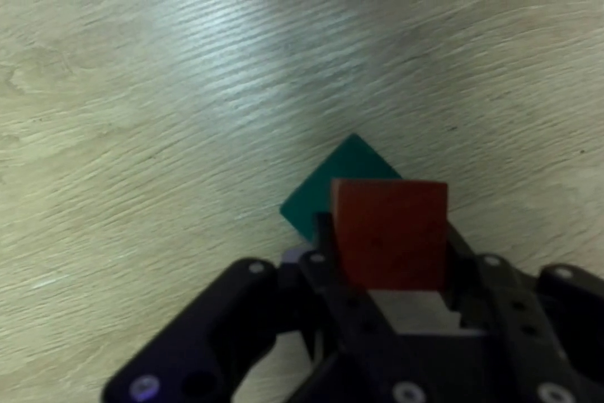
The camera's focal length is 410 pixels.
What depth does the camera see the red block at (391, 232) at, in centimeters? 14.6 cm
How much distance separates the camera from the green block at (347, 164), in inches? 7.4 in
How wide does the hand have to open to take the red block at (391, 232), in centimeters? 3.9 cm
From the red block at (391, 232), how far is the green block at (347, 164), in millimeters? 51 mm
